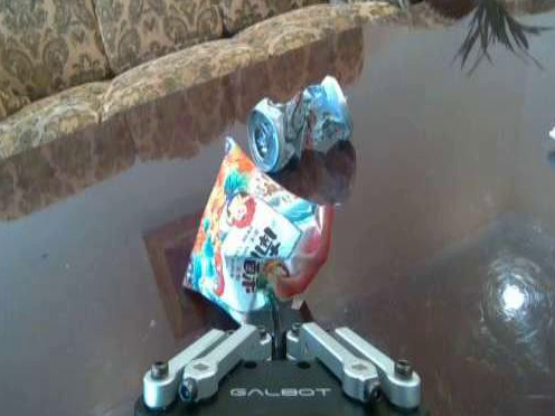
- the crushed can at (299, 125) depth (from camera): 16.0 inches
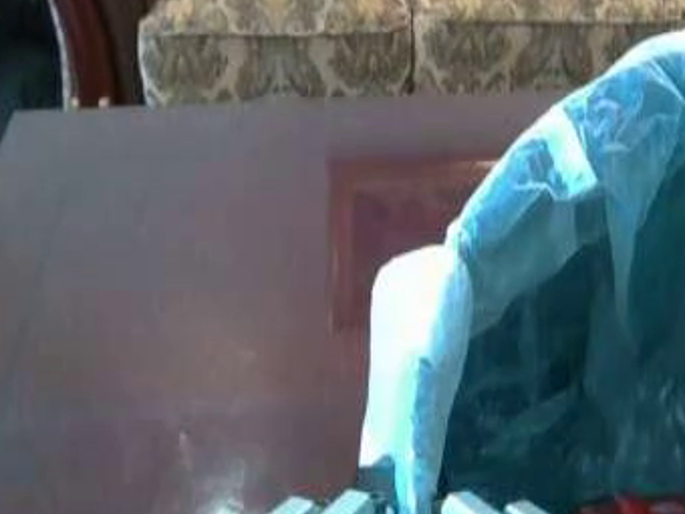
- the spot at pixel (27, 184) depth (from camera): 31.3 inches
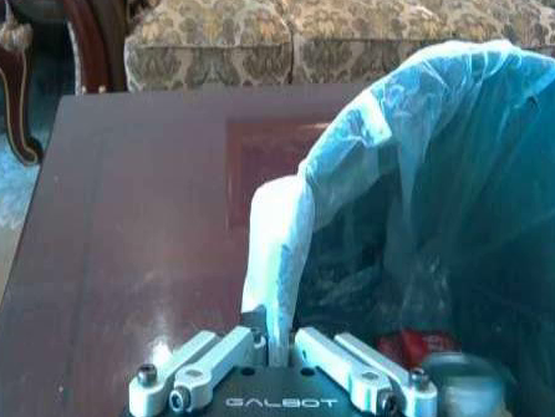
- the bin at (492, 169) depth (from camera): 11.8 inches
